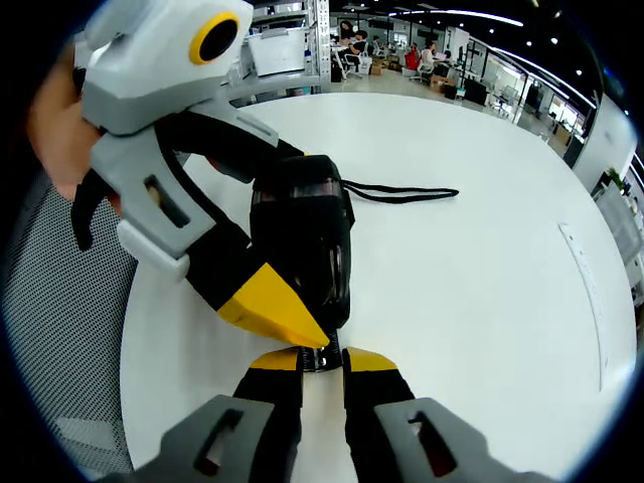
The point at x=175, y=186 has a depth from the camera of 0.06 meters.
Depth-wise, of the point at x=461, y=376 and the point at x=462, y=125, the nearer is the point at x=461, y=376.
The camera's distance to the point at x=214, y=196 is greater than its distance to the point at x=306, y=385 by 0.10 meters.
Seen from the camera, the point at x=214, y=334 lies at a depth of 0.13 meters.
